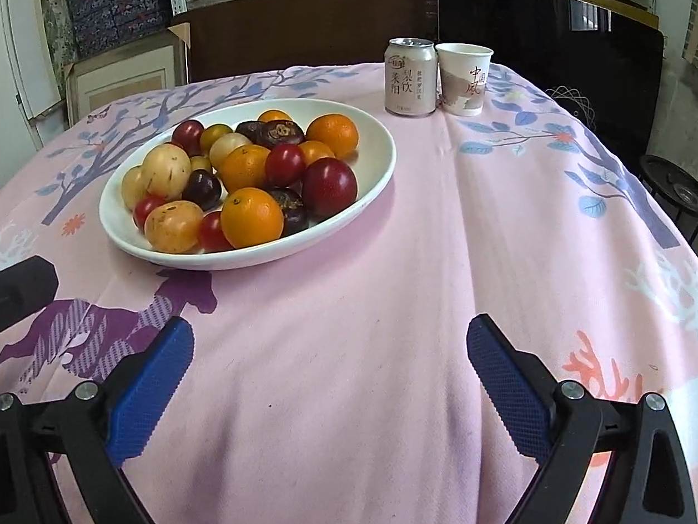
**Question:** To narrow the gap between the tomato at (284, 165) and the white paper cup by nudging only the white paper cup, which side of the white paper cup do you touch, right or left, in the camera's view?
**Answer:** Right

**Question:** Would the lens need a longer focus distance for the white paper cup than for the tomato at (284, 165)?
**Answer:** Yes

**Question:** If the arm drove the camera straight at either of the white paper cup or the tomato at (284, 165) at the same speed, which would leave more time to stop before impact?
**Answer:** The white paper cup

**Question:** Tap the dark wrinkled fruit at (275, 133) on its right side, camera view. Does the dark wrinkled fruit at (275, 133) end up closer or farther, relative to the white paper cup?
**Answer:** Farther

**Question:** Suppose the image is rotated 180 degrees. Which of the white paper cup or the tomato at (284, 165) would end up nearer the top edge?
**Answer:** The tomato

